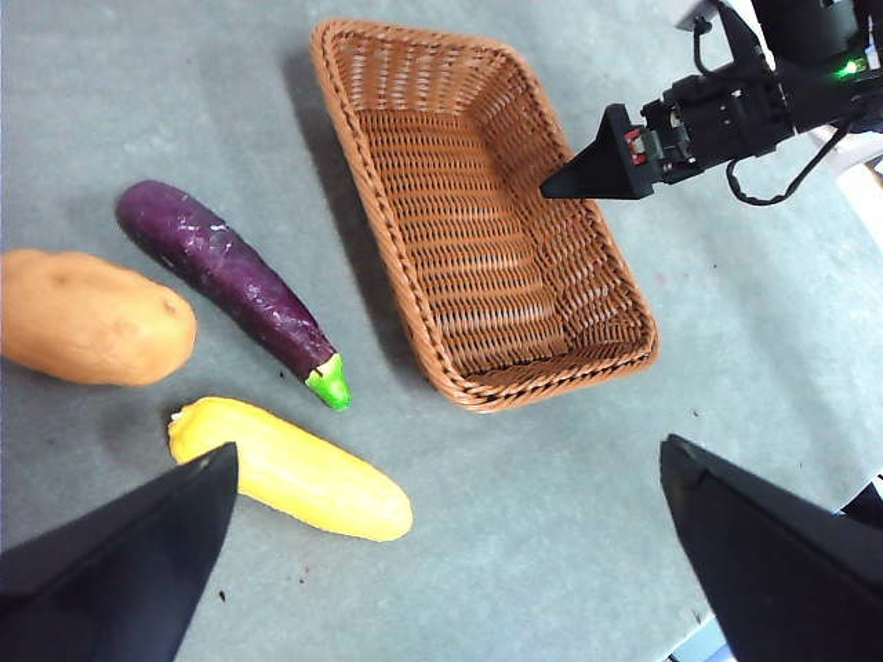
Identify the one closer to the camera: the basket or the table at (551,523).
the table
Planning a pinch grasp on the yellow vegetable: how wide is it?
4.1 cm
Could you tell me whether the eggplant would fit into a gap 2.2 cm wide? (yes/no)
no
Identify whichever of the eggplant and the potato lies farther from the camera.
the eggplant
